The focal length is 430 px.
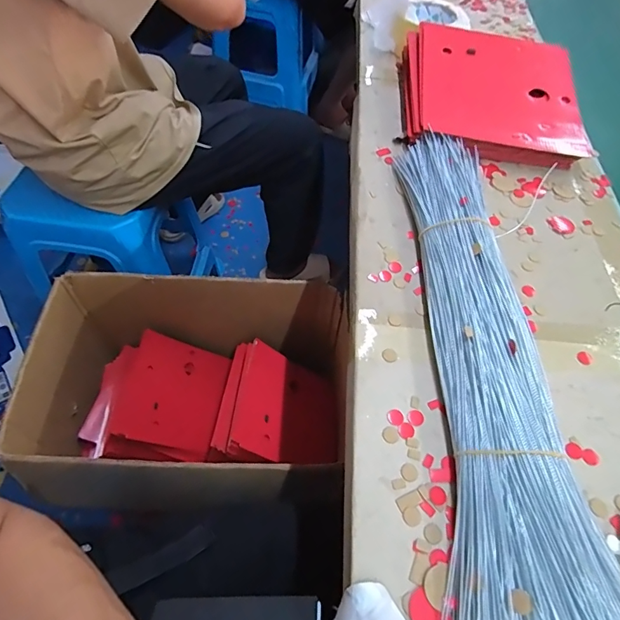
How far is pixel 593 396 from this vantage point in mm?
405

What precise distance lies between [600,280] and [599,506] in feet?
0.83

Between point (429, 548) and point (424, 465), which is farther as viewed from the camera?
point (424, 465)

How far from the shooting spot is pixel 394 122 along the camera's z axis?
2.018ft

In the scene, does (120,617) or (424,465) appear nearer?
(120,617)

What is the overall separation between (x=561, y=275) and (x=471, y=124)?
234 millimetres

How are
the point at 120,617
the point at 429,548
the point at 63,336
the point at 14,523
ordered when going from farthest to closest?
1. the point at 63,336
2. the point at 429,548
3. the point at 14,523
4. the point at 120,617

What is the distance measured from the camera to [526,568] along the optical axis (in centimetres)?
29.2

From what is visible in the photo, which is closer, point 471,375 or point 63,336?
point 471,375

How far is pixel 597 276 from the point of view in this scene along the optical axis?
488mm

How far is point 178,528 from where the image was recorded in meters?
0.46

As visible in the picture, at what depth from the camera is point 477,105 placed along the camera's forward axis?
1.930 ft

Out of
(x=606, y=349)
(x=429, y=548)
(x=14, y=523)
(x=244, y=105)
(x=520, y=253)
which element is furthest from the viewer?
(x=244, y=105)

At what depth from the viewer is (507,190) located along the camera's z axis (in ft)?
1.81

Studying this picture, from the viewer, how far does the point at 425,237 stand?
46.9 cm

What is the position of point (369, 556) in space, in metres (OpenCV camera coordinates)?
(0.044, 0.181, 0.318)

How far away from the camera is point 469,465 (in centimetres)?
33.9

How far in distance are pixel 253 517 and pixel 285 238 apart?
2.743 ft

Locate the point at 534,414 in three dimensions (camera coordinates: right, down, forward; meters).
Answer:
(0.180, 0.084, 0.346)

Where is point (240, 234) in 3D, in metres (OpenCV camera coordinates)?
(-0.244, -0.267, 1.519)

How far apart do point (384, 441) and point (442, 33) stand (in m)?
0.59

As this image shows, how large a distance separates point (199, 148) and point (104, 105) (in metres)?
0.18

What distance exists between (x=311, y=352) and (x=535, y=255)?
0.49m
